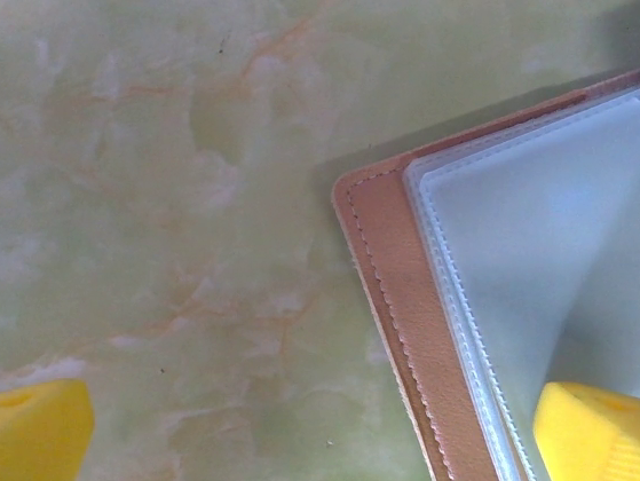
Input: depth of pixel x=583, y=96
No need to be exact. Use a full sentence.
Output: Pixel x=583, y=96 sits 4 inches from the camera.
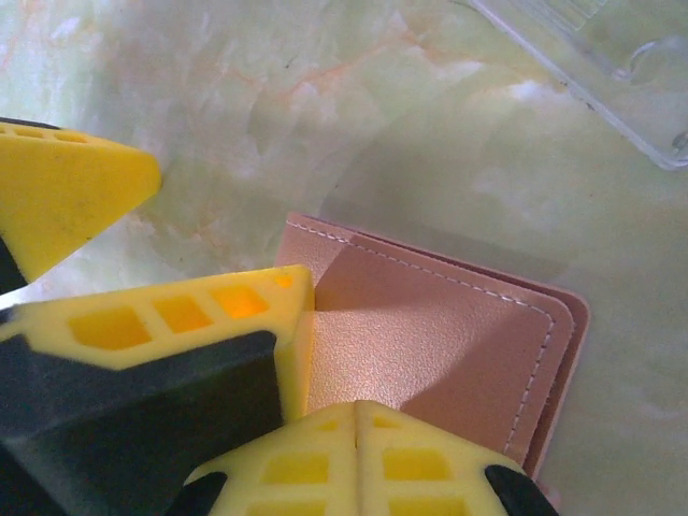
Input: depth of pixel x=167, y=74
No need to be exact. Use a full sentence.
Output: Pixel x=167, y=74 sits 6 inches from the camera.
